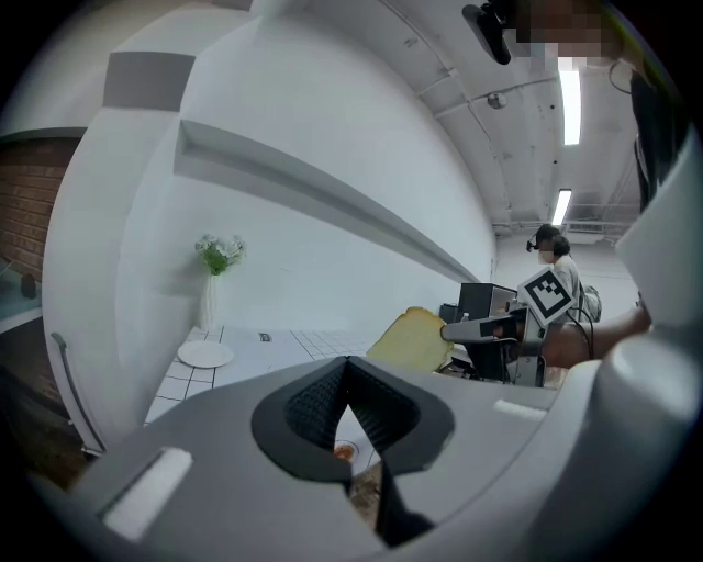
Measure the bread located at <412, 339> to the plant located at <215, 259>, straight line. roughly 634mm
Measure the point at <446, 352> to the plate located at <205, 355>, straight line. roughly 571mm
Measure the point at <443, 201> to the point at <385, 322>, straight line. roughly 1283mm
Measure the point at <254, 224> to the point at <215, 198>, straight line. roughly 202mm
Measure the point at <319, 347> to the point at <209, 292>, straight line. roughly 464mm
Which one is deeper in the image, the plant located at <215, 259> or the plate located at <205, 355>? the plant
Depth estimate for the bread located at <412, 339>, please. roughly 255mm
